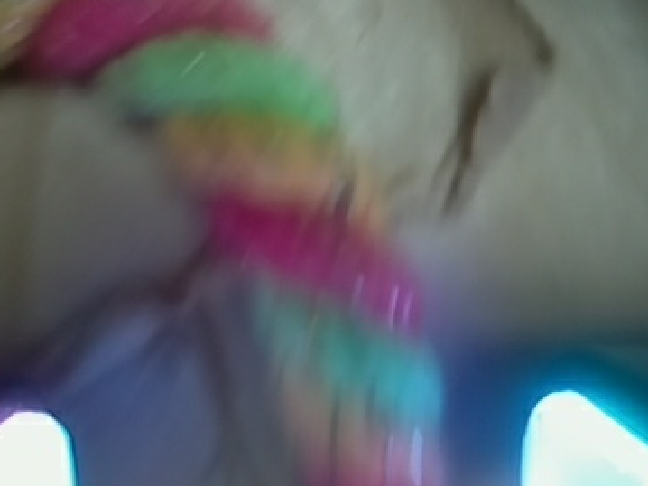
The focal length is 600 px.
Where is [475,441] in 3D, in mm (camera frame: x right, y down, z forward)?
(19, 25, 78)

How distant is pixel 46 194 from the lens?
0.230 feet

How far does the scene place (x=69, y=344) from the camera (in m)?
0.072

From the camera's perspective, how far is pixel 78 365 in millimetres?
72

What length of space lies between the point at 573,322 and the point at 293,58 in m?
0.049

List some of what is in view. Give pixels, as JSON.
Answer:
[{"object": "rope", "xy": [166, 103]}]

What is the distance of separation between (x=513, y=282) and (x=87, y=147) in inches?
2.20

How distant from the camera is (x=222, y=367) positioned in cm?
7.5

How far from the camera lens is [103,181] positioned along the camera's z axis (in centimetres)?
7.1

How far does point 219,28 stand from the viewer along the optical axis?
68 millimetres

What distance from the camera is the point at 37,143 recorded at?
6.9 cm

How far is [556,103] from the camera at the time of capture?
0.076 m

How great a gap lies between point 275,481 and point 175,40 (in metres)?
0.056

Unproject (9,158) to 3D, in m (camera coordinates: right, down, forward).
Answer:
(-0.038, -0.010, 0.069)

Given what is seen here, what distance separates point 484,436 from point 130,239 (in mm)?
51
